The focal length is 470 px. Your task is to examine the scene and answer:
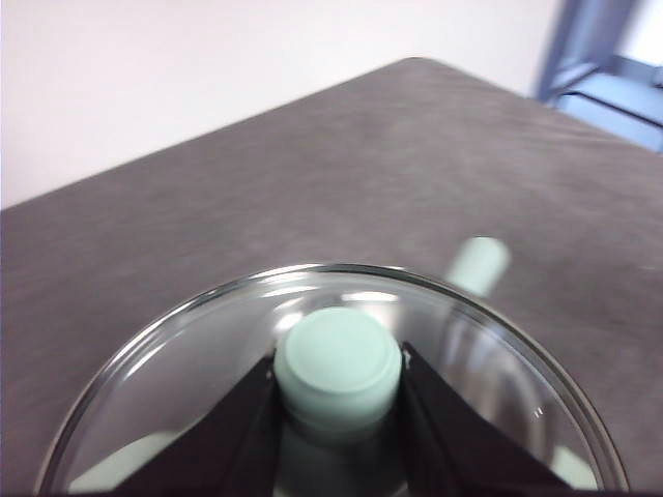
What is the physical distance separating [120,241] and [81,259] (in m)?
0.04

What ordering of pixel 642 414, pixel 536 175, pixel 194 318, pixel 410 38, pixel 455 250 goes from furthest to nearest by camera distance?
pixel 410 38 > pixel 536 175 > pixel 455 250 > pixel 642 414 > pixel 194 318

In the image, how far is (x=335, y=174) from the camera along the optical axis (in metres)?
0.60

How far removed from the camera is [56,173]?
21.22 inches

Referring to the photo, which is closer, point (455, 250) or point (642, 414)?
point (642, 414)

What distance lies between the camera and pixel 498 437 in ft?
0.29

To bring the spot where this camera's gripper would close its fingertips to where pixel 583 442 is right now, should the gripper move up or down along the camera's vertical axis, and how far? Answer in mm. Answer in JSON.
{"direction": "down", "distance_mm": 30}

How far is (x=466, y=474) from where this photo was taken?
0.08m

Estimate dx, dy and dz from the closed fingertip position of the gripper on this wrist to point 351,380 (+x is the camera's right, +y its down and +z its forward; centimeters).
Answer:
(0.2, -0.3, -2.6)

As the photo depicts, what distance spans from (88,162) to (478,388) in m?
0.55

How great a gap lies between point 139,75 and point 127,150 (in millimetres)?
94

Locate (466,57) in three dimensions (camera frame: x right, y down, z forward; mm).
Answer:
(281, -424, 1044)

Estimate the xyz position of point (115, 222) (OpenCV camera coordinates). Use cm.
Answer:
(-24.2, -2.9, 51.1)

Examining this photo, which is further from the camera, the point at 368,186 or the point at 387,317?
the point at 368,186

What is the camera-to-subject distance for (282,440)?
0.11 metres

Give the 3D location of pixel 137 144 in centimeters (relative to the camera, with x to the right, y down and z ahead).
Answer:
(-25.3, -13.1, 59.1)

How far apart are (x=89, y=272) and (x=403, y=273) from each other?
386mm

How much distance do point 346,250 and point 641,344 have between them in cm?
29.6

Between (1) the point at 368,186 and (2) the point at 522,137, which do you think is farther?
(2) the point at 522,137

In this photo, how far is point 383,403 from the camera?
0.10 metres

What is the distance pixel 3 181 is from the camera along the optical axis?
50.4 centimetres

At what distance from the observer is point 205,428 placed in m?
0.09

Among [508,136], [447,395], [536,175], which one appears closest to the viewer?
[447,395]

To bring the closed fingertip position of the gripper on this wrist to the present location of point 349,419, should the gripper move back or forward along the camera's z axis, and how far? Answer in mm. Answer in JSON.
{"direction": "back", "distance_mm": 25}

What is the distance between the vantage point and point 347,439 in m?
0.10

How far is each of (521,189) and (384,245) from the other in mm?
218

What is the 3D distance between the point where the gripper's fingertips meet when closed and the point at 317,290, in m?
0.06
